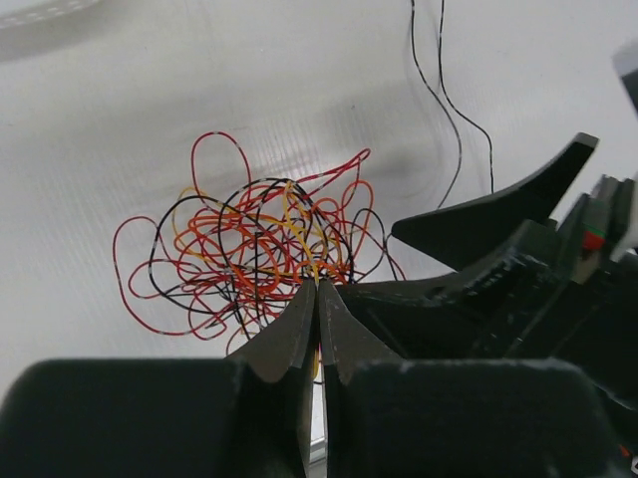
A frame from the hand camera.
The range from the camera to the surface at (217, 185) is 281 millimetres.
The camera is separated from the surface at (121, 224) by 275 millimetres.
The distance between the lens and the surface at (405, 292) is 168 millimetres.
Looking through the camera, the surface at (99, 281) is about 280 millimetres away.
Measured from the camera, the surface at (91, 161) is 263 millimetres away.
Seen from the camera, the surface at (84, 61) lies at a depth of 251 millimetres.
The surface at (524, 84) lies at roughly 310 millimetres from the camera.
